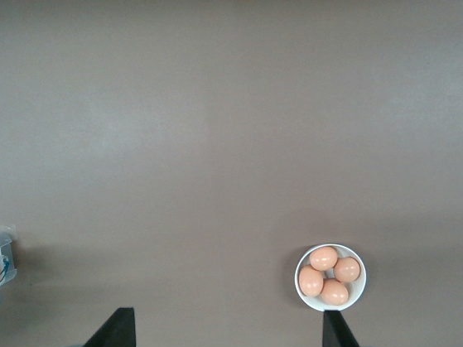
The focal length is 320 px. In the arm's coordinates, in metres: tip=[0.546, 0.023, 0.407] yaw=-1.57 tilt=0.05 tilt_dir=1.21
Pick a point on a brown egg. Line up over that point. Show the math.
Brown egg: at (347, 269)
Where the gripper would land: (254, 210)
Gap right in the picture ≈ 0.155 m
Gap up in the picture ≈ -0.094 m
Picture right, in the arm's axes = (cos(yaw), sin(yaw)) = (cos(-1.57), sin(-1.57)) = (0.001, -1.000)
Picture up, in the arm's axes = (-sin(yaw), cos(yaw)) = (1.000, 0.001)
Move = gap right · picture right + gap up · picture up = 0.155 · (0.001, -1.000) + (-0.094) · (1.000, 0.001) = (-0.094, -0.155) m
Goal = tip + move = (0.546, 0.023) + (-0.094, -0.155) = (0.452, -0.132) m
Distance to move = √((-0.094)² + (-0.155)²) = 0.181 m
Lined up before moving (within 0.02 m)? 0.181 ≥ 0.02, so no
